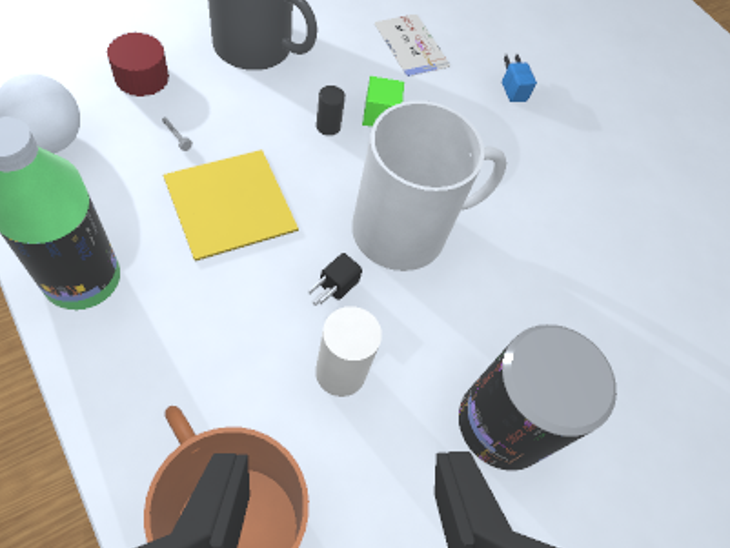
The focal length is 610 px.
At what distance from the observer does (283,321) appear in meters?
0.492

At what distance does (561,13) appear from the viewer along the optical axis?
739 mm

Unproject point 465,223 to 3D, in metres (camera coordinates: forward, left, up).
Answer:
(0.566, -0.092, 0.047)

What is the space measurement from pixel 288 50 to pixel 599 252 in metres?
0.362

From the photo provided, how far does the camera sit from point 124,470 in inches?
16.45

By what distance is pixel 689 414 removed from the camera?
0.501 meters

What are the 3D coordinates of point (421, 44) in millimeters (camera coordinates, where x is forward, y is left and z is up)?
(677, -61, 251)

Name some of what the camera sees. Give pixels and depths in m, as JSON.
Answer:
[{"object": "can", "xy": [537, 397], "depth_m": 0.370}, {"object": "mug", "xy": [264, 507], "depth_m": 0.415}, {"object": "charger", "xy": [337, 279], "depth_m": 0.487}, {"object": "bottle", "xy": [46, 215], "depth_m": 0.374}, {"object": "tile", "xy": [230, 204], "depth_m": 0.536}, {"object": "cylinder", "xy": [346, 350], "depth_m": 0.404}]

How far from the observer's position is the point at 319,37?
2.173ft

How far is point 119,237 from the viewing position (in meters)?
0.509

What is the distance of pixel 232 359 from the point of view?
46.9cm

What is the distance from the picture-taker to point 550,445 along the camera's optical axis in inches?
15.15

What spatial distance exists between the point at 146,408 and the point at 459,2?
0.571 metres
